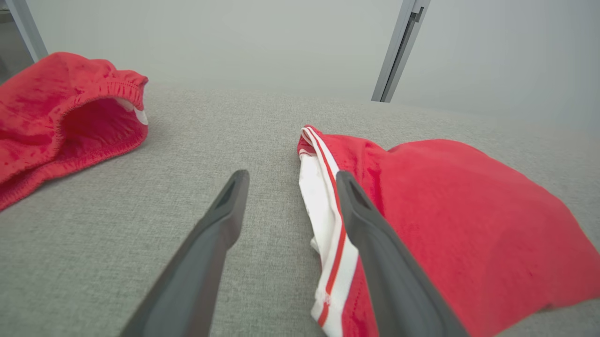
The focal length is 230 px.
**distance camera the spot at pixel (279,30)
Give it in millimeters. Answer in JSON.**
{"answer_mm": 588}

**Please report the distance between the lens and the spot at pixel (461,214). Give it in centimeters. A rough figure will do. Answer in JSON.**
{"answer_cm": 16}

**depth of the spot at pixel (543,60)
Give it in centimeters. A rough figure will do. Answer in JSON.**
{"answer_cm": 61}

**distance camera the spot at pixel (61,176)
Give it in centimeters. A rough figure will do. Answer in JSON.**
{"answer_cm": 19}

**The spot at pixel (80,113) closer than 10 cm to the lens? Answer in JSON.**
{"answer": false}

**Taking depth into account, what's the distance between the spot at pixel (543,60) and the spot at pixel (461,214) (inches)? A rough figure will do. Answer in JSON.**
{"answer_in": 31}

